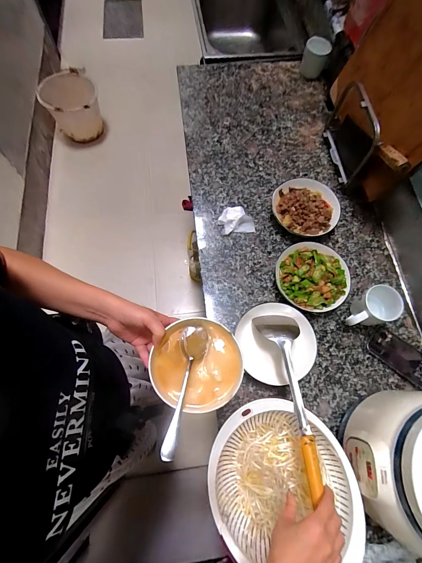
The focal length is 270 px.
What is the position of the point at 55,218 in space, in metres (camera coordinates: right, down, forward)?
(-0.918, -0.368, 1.633)

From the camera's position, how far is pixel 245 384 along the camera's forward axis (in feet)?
1.881

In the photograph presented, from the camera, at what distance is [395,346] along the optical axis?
599 mm

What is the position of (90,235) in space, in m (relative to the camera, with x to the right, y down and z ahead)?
(-0.740, -0.279, 1.694)

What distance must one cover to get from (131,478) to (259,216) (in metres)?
1.152

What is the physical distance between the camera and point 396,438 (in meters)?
0.407

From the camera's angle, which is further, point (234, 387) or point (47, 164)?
point (47, 164)

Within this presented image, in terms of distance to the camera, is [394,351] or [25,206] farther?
[25,206]

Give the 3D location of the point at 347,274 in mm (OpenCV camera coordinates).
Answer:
(325, -15, 640)

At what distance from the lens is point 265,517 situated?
455mm

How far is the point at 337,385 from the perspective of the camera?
578mm

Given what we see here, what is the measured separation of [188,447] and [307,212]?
1.055 m

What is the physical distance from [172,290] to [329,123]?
1.059 m

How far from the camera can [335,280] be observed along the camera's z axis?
615mm

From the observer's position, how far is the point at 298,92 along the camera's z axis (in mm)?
865

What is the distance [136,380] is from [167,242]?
1195mm

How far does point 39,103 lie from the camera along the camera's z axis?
4.859 feet

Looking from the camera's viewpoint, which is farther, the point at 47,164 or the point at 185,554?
the point at 47,164

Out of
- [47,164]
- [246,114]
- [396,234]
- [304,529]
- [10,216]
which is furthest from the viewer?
[47,164]

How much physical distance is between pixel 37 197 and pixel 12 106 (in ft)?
1.484

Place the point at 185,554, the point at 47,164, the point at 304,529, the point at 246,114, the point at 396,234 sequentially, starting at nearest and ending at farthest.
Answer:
the point at 304,529, the point at 185,554, the point at 396,234, the point at 246,114, the point at 47,164

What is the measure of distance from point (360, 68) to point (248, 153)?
0.333 m

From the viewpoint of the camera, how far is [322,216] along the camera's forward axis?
27.16 inches
